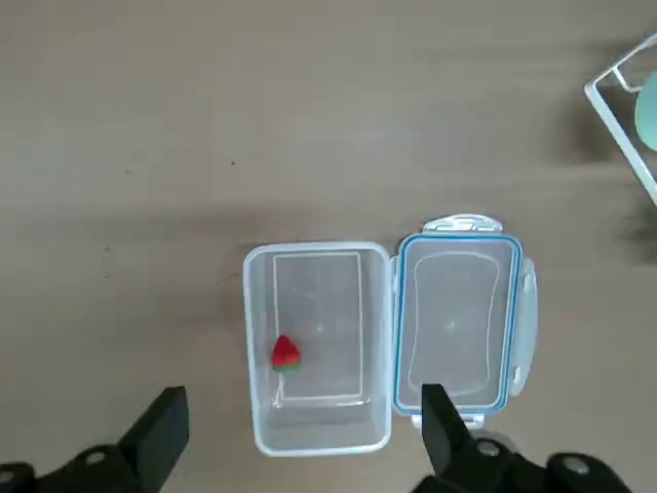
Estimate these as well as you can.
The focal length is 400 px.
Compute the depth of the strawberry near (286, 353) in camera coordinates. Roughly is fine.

approx. 412 mm

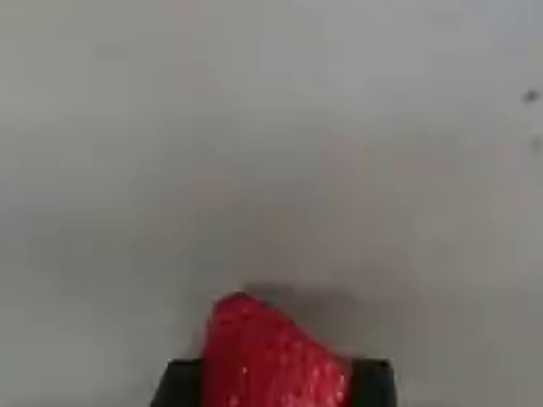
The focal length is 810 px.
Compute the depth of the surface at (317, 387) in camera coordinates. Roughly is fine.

approx. 147 mm

